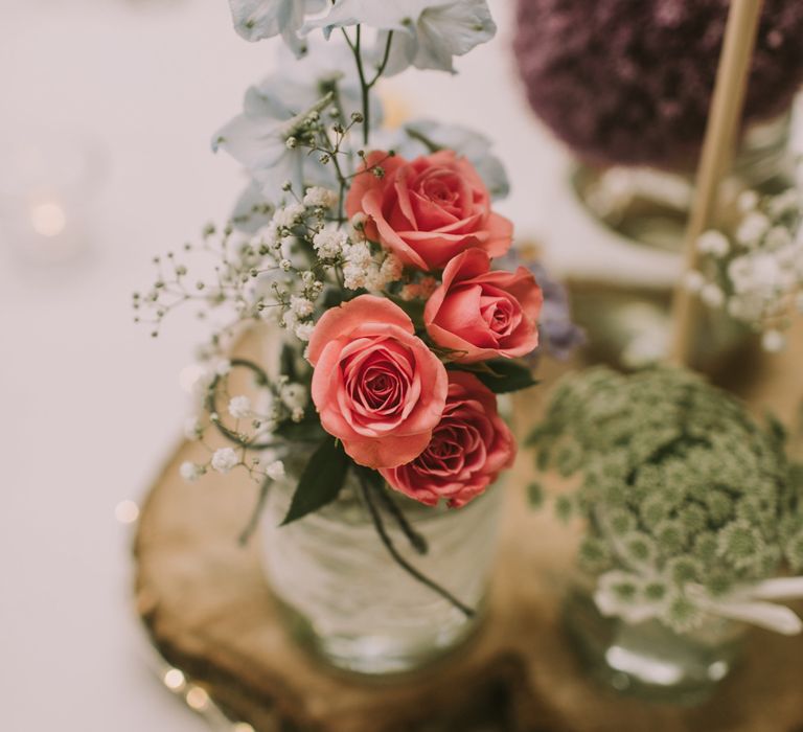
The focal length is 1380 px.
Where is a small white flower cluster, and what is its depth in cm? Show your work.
Pixel: (230, 463)
Endpoints: (179, 467), (283, 465)
Apparent span = √((283 - 179)² + (467 - 465)²) = 104 px
Real span ≈ 3.0 cm
Depth = focal length · real span / apparent span = 1380 · 3.0 / 104 = 39.8 cm
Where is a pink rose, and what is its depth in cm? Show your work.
Pixel: (375, 381)
Endpoints: (350, 301), (403, 462)
Apparent span = √((403 - 350)² + (462 - 301)²) = 169 px
Real span ≈ 4.6 cm
Depth = focal length · real span / apparent span = 1380 · 4.6 / 169 = 37.6 cm
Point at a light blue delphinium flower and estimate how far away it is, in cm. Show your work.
Pixel: (288, 117)
Endpoints: (252, 178), (344, 44)
Apparent span = √((344 - 252)² + (178 - 44)²) = 163 px
Real span ≈ 5.0 cm
Depth = focal length · real span / apparent span = 1380 · 5.0 / 163 = 42.3 cm
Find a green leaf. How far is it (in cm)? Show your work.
Pixel: (319, 480)
Endpoints: (284, 525), (341, 444)
Apparent span = √((341 - 284)² + (525 - 444)²) = 99 px
Real span ≈ 3.0 cm
Depth = focal length · real span / apparent span = 1380 · 3.0 / 99 = 41.8 cm
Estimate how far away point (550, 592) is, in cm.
56.7
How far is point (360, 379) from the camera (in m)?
0.376
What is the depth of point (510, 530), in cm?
58.9
